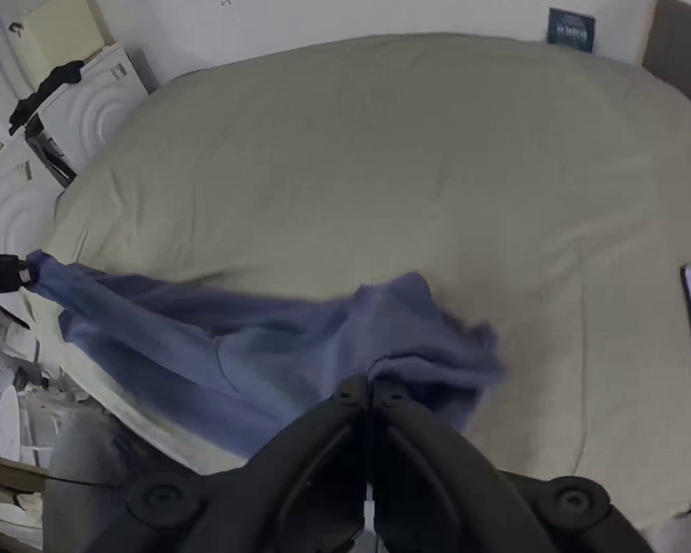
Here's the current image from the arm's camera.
Tell me how far into the scene the point at (530, 247) sits, measured from the camera. Answer: 28.1 cm from the camera.
What's the camera's distance to the point at (141, 143)? Answer: 68.6 cm.
At what distance from the camera does the point at (228, 38) appear? Answer: 91.5 cm or so.
what is distance of the point at (476, 275) to the camera Answer: Looks like 28.4 cm.
